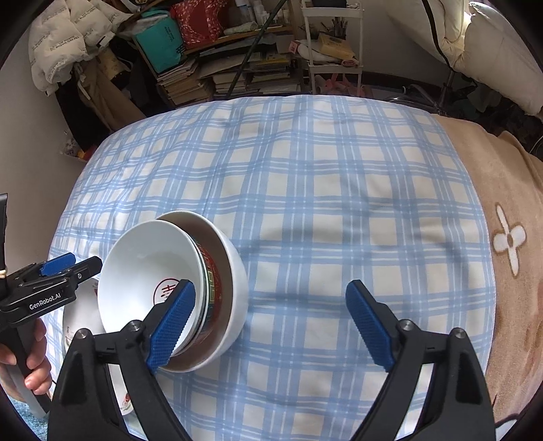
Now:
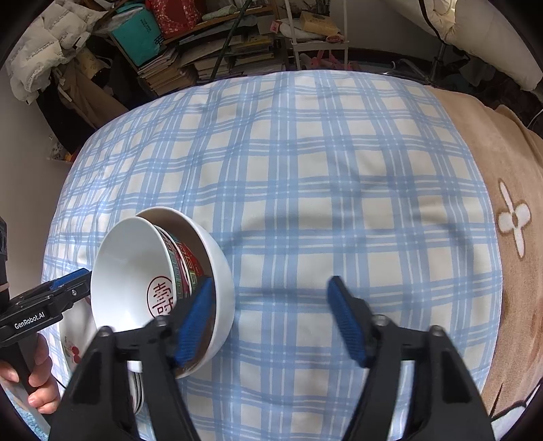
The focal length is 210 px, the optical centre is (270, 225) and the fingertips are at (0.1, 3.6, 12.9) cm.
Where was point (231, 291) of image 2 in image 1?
[245, 294]
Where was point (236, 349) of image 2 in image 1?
[245, 349]
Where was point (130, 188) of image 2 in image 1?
[151, 192]
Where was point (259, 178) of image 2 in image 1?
[278, 193]
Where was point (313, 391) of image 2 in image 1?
[317, 392]
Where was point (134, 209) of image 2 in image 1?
[155, 211]
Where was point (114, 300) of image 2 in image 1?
[122, 296]
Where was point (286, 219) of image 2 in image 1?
[301, 232]
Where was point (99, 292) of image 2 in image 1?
[108, 288]
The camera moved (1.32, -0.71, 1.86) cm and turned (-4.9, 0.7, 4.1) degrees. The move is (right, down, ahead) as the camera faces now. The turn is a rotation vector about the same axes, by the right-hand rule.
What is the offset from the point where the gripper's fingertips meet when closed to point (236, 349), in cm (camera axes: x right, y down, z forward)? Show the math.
In image 1: (245, 349)
Lens distortion: large, but it has little effect on this depth
Without the rotation = (245, 349) rotated by (4.9, -0.7, -4.1) degrees = (252, 327)
Parallax in y = 327 - 349 = -22 px
Pixels from centre = 327 - 225 = 102 px
Depth = (focal length * move down - pixels from centre * move ahead) / parallax = (210 * (-0.71) - 102 * 1.86) / (-22) = (-149.1 - 189.72) / (-22) = -338.82 / (-22) = 15.4 cm
Right of the camera ~ -2.9 cm
Down from the camera ~ 10.5 cm
Offset = (right, down, depth) - fingertips = (-2.9, 10.5, 15.4) - (0.1, 3.6, 12.9) = (-3.0, 6.9, 2.5) cm
Between the fingers? no
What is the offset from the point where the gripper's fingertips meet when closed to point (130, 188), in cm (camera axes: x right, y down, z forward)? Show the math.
In image 1: (151, 192)
Lens distortion: too large to triangulate
Depth by eye ~ 22.8 cm
Right of the camera ~ -18.3 cm
Down from the camera ~ -4.8 cm
Offset = (right, down, depth) - fingertips = (-18.3, -4.8, 22.8) - (0.1, 3.6, 12.9) = (-18.4, -8.4, 9.9) cm
Between the fingers? no
